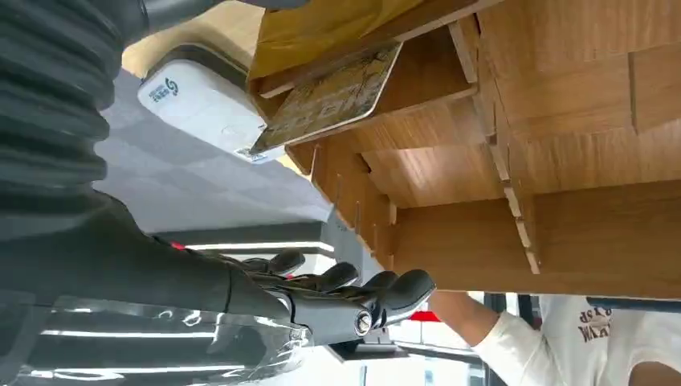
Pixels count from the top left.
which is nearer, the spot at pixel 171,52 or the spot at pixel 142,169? The spot at pixel 171,52.
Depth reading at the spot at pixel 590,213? ~19.5 centimetres.
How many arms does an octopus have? Eight arms
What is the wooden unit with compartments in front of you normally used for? It is normally used for storing or displaying things such as books.
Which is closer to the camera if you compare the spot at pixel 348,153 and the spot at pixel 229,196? The spot at pixel 348,153.
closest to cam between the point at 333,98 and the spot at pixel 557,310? The point at 333,98.
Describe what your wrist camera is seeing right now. A black robotic hand reaches beside a brown wooden shelving unit holding a flat printed item, with a white object bearing a green logo nearby and a person in a white top, all seen at an odd, seemingly upside-down angle.
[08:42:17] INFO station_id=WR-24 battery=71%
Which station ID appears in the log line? The station ID is WR-24.
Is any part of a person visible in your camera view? Yes, part of a person is visible near the bottom right.
